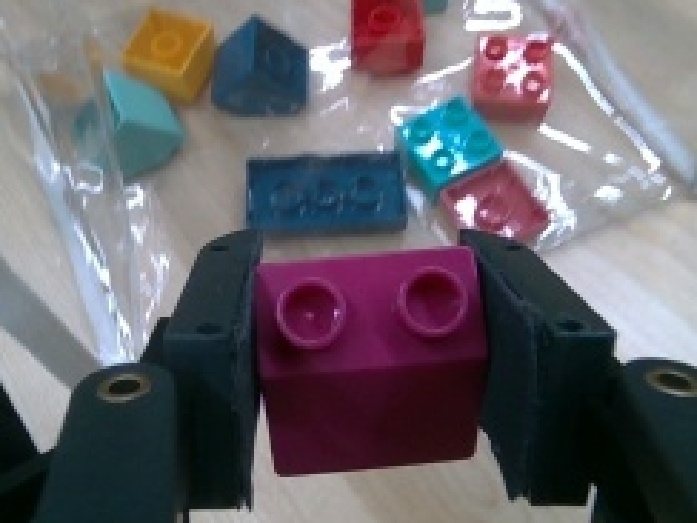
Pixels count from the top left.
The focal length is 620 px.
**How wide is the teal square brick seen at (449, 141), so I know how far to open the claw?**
Around 3.6 centimetres.

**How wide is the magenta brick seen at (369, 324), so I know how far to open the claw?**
Around 3.2 centimetres.

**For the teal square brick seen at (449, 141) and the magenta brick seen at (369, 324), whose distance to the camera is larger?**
The teal square brick.

